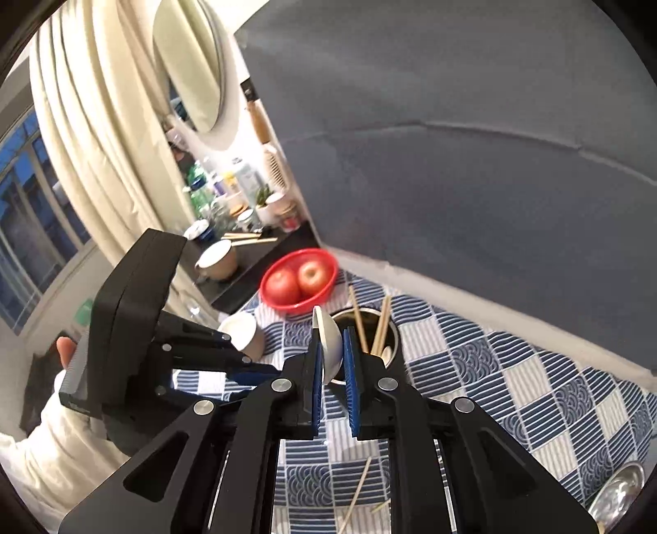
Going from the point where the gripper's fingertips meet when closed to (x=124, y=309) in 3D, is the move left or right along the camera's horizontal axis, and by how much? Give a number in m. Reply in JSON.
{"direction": "left", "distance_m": 0.074}

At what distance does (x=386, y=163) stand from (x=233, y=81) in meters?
0.469

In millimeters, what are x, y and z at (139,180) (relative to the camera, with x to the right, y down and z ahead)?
(-781, -382, 782)

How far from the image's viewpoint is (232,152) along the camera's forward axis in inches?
28.27

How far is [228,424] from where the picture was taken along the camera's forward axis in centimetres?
6.2

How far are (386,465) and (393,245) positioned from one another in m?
0.412

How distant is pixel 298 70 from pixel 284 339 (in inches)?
20.38

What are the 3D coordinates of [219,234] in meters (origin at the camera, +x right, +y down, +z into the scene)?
(-0.392, -0.138, 0.847)

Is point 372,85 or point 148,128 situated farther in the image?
point 148,128

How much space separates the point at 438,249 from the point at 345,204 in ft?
0.724

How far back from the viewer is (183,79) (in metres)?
0.625

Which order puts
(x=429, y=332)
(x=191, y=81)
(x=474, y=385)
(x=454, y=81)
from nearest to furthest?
(x=454, y=81) → (x=474, y=385) → (x=429, y=332) → (x=191, y=81)

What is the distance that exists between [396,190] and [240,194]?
1.891 ft

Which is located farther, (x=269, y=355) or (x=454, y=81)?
(x=269, y=355)

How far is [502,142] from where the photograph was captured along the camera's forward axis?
219 mm

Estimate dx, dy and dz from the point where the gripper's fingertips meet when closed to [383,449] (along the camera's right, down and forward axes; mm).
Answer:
(80, 221, 168)

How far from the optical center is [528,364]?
0.298m

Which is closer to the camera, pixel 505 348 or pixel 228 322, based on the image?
pixel 505 348

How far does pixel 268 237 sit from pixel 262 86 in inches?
16.22

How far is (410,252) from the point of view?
0.490m

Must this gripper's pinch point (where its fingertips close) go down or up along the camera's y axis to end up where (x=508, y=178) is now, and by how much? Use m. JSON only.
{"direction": "up", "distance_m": 0.157}

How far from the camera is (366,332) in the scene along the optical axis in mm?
305

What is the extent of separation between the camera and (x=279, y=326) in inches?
20.48

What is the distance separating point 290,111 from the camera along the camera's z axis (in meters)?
0.437

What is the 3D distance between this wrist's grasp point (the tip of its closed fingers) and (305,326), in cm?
40.0

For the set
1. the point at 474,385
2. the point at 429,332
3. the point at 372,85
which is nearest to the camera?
the point at 372,85

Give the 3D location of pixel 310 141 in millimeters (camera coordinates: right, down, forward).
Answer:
(-37, -268, 468)
